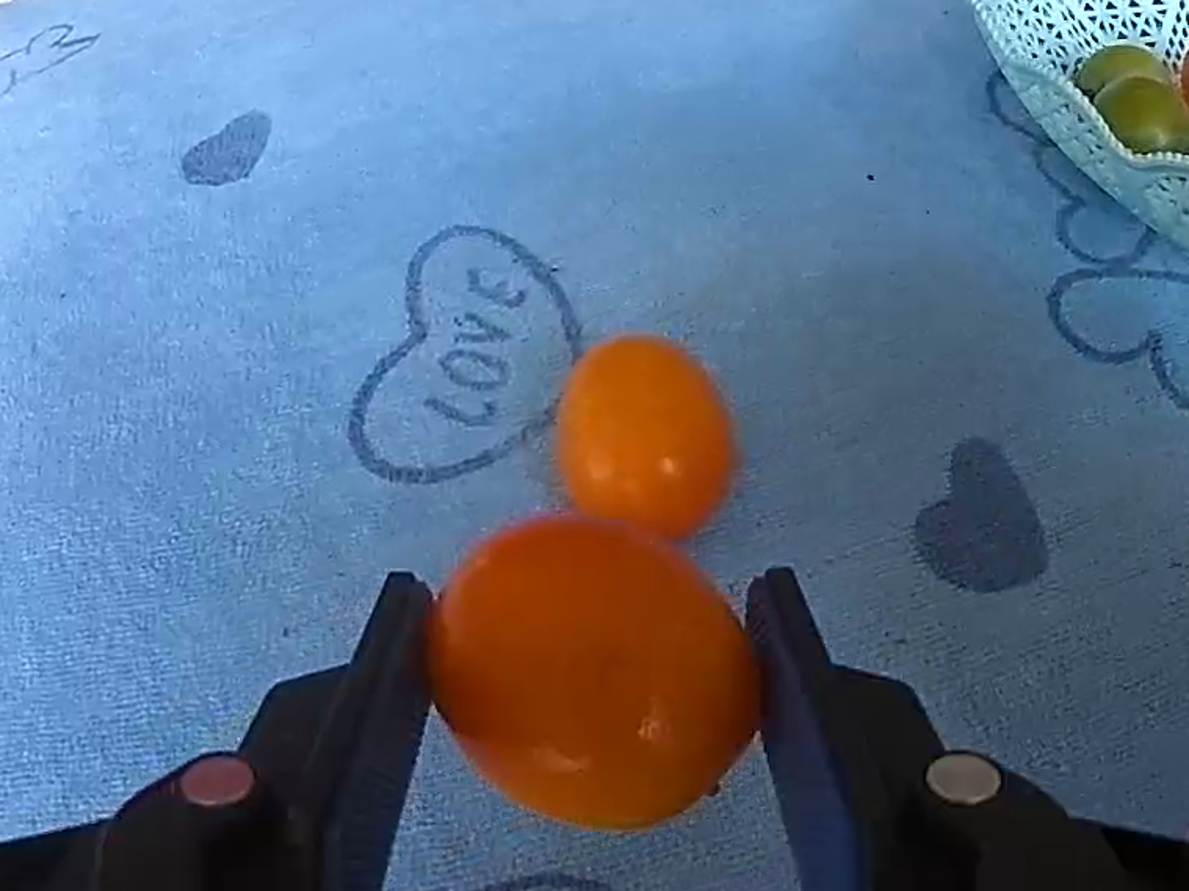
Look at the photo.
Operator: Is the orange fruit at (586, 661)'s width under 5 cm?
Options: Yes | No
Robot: Yes
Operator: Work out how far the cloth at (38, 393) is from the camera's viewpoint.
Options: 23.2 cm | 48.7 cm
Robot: 23.2 cm
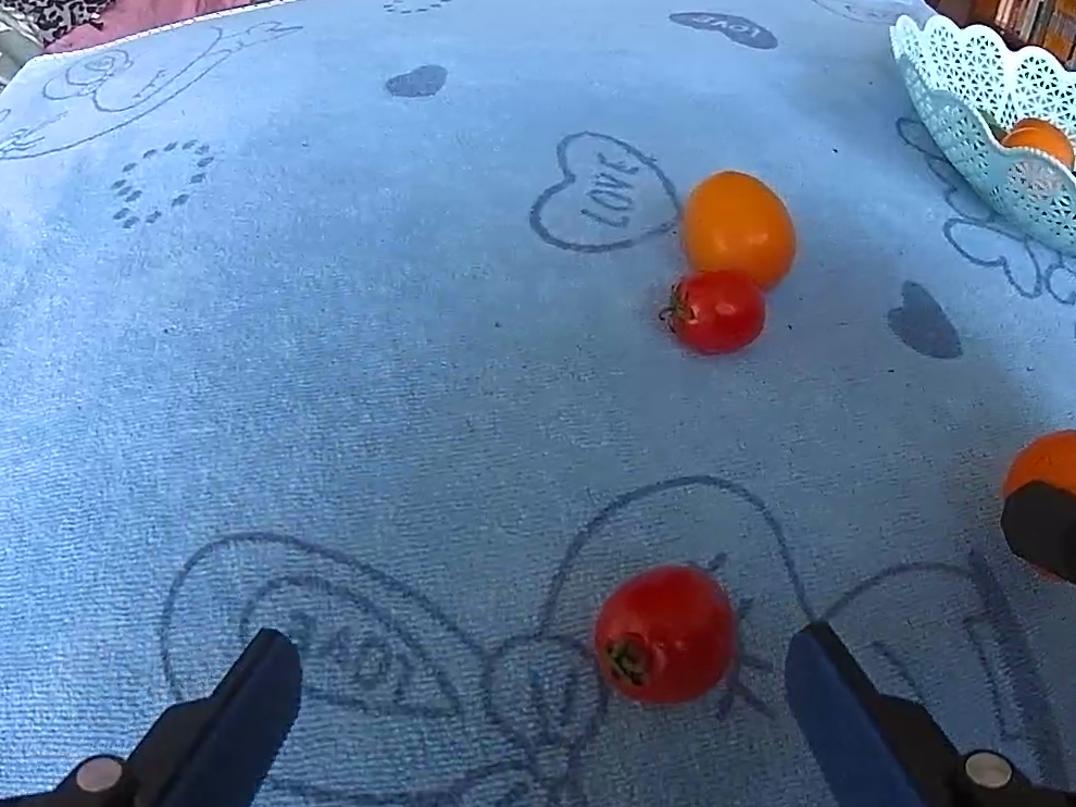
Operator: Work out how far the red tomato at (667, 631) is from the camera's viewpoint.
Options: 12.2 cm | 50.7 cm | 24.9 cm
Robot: 12.2 cm
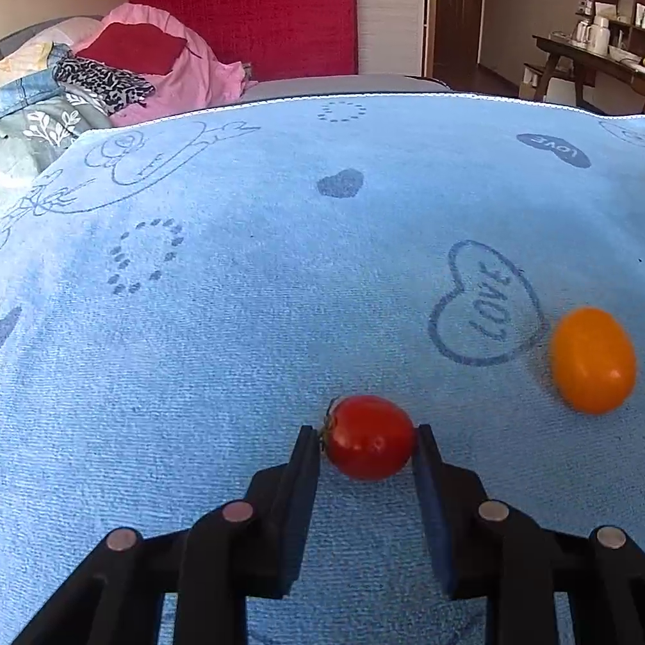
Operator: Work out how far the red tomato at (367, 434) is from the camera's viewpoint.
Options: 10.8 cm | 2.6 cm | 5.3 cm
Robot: 10.8 cm
